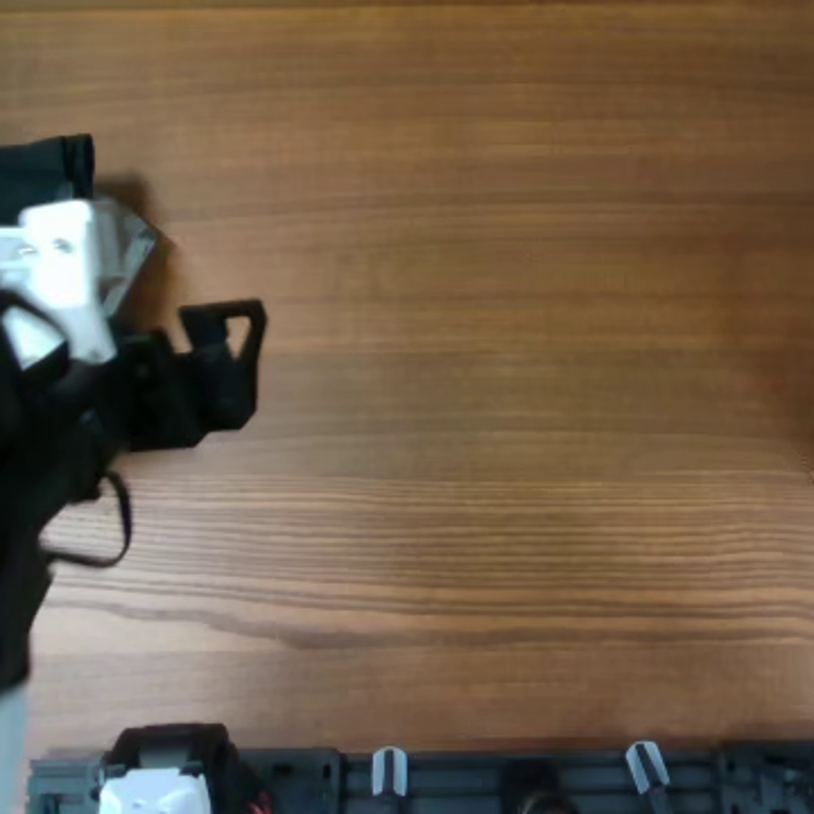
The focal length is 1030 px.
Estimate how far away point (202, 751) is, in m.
0.68
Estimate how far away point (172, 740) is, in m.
0.70
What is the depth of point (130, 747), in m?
0.69
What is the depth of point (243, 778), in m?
0.74
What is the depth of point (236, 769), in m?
0.72
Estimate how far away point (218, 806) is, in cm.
69.9
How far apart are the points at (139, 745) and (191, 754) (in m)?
0.04
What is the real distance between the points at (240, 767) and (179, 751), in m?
0.06
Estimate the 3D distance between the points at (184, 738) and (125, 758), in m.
0.04
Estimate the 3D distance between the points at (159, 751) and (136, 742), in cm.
2.3
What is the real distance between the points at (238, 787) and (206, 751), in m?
0.06
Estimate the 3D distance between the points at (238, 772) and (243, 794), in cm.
1.9
